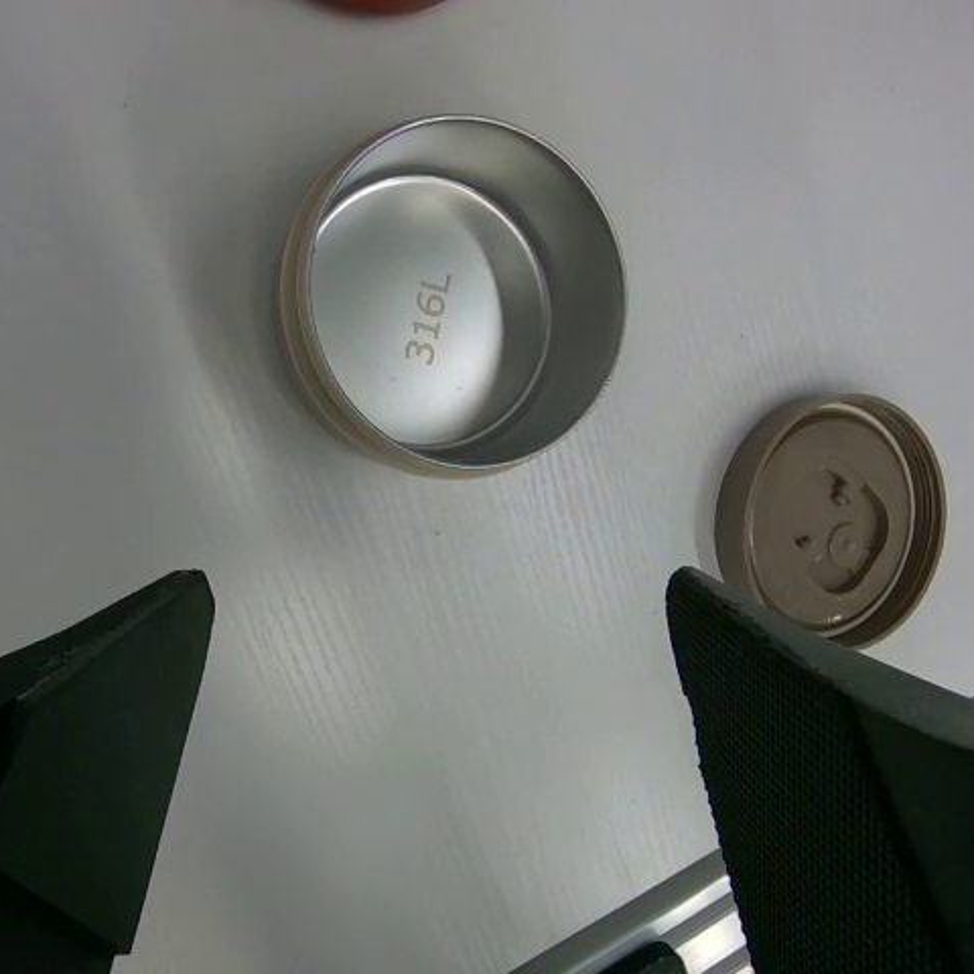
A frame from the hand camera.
Q1. How far ahead of your fingertips is the lid seen at [828, 528], counting only the way the gripper faces in centimeters?
A1. about 14.0 centimeters

Q2. L/R offset to the lid seen at [828, 528] from the tips in centimeters?
A2. right by 18.3 centimeters

